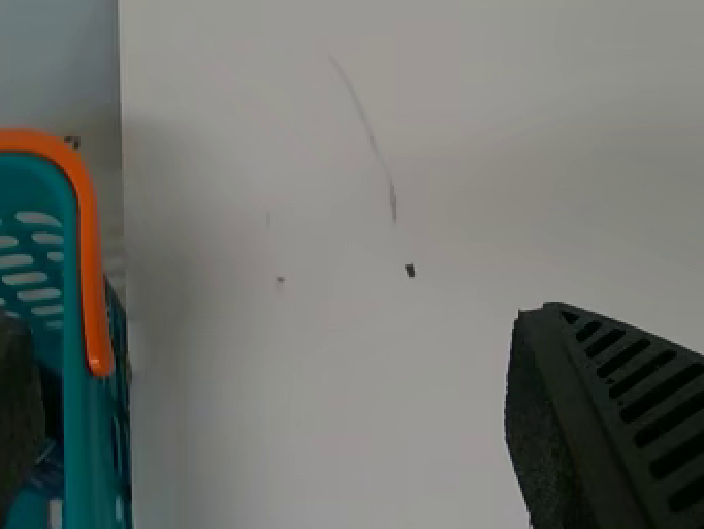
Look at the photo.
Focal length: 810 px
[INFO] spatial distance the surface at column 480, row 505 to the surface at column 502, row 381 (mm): 51
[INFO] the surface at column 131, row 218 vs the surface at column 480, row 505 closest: surface at column 480, row 505
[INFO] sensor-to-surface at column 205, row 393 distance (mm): 342
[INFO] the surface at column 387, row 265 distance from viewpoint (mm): 360
